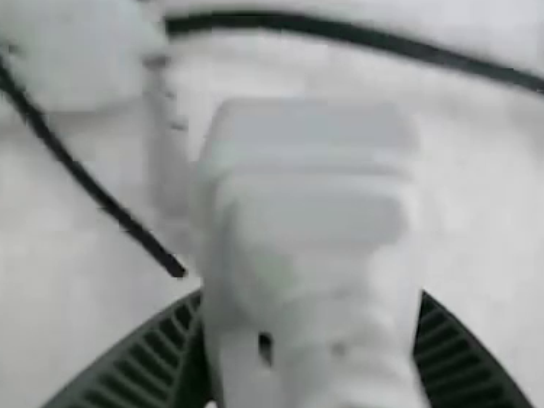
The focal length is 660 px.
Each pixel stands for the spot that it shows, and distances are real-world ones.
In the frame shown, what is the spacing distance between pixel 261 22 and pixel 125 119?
4.3cm

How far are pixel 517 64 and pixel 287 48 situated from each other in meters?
0.057

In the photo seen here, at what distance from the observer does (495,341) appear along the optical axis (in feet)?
0.644

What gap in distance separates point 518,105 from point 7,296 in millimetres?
151

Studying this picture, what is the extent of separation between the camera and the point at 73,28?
155 mm

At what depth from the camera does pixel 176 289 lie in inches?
7.56

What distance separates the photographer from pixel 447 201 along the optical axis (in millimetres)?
177

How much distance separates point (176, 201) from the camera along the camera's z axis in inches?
7.02

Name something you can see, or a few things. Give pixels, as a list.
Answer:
- white two-prong plug [309, 219]

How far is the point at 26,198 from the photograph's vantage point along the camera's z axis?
7.01 inches

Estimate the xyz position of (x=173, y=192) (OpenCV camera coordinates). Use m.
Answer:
(-0.027, -0.003, 0.177)

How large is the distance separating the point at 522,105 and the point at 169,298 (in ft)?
0.362

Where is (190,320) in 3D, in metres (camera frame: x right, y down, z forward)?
(-0.014, 0.020, 0.113)

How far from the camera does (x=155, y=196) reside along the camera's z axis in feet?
0.582

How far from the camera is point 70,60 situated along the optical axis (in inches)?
6.26
